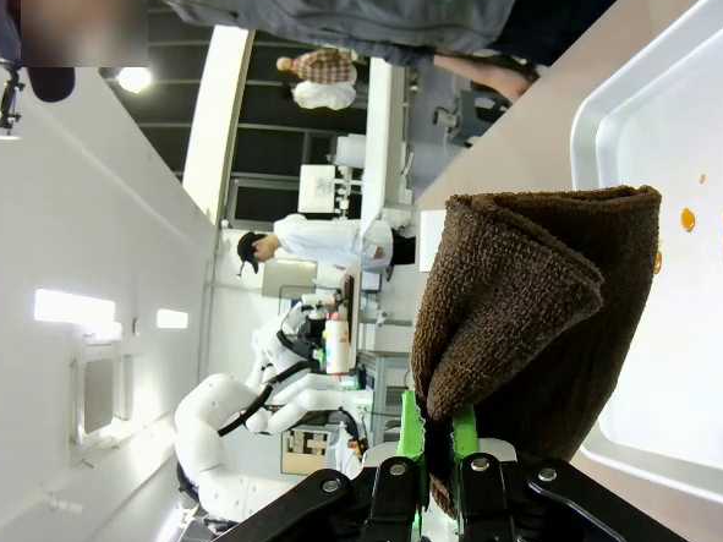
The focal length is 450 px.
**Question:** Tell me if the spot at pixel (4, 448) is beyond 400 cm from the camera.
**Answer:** No.

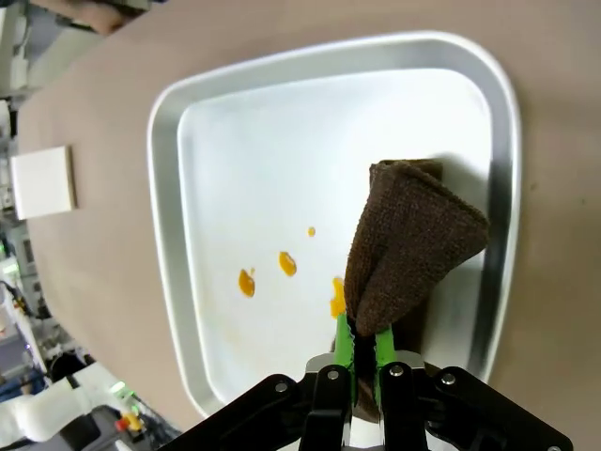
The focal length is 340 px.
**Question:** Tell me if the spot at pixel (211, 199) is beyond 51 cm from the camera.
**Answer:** No.

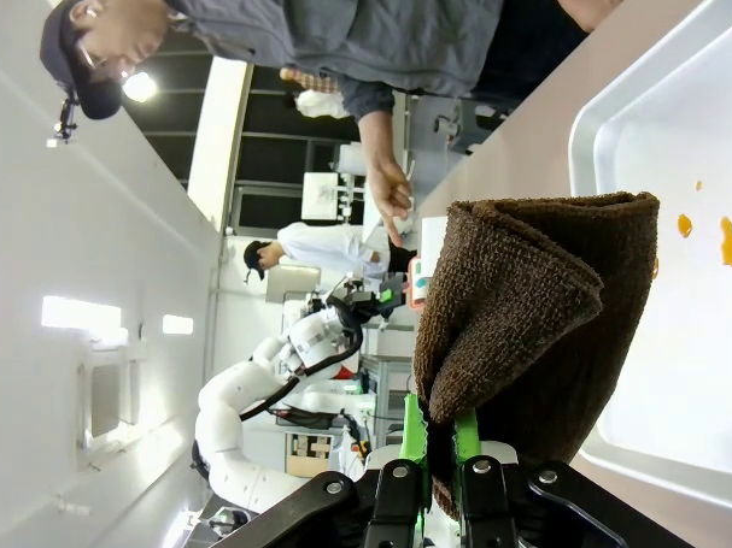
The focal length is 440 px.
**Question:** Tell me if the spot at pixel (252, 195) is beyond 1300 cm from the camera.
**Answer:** No.

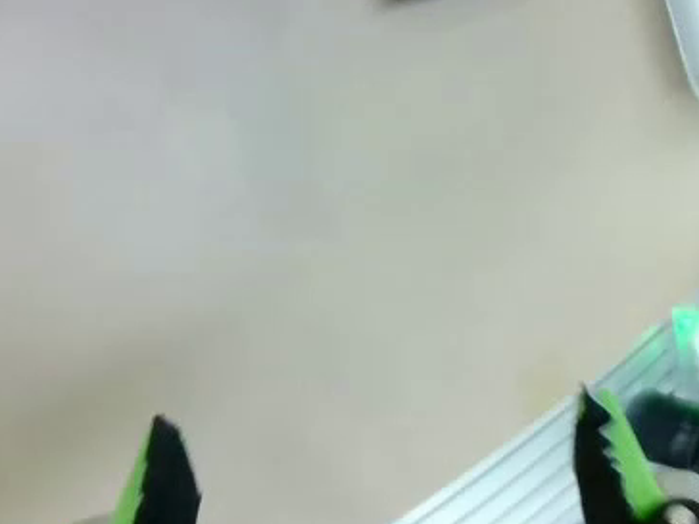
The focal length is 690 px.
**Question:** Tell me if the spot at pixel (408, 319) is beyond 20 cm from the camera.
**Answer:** Yes.

